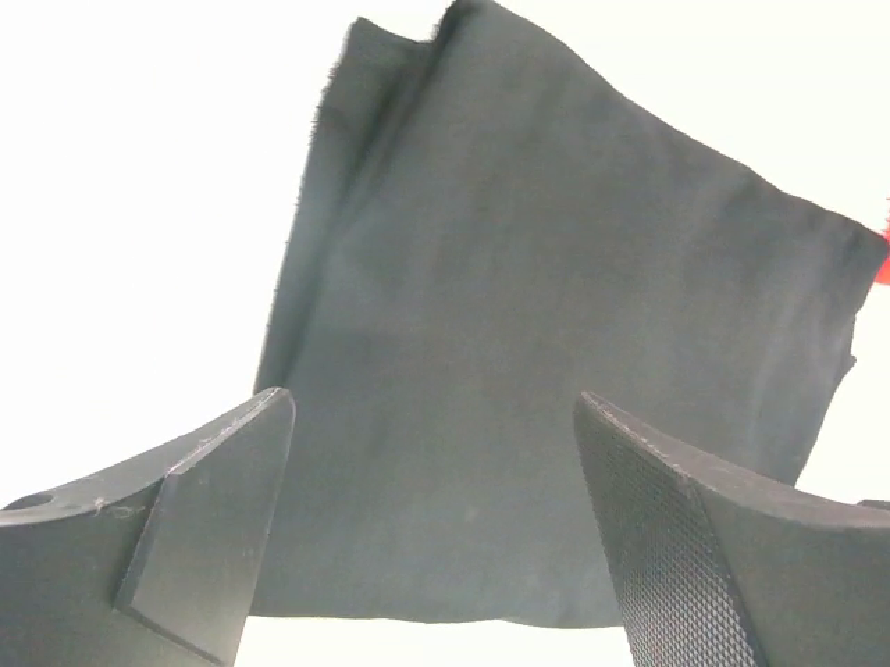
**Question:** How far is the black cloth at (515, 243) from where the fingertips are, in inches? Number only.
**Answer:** 4.5

